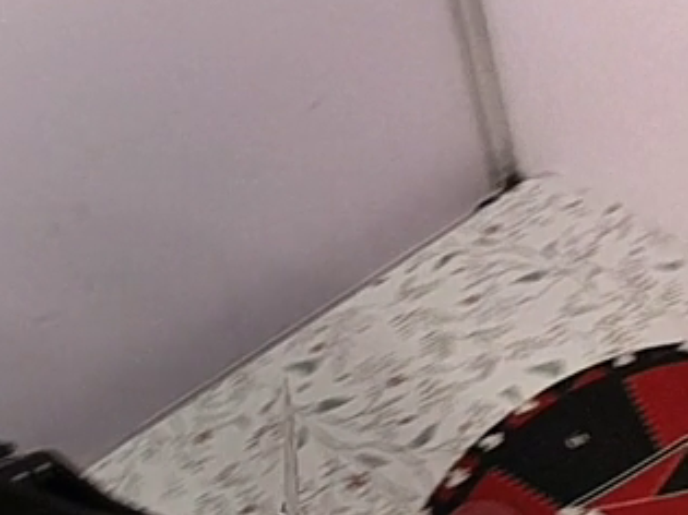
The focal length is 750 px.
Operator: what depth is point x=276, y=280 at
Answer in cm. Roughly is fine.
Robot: 78 cm
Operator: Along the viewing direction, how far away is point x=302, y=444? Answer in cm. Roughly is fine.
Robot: 62 cm
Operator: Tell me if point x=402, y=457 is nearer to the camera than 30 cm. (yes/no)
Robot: No
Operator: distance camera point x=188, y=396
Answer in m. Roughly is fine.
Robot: 0.77 m
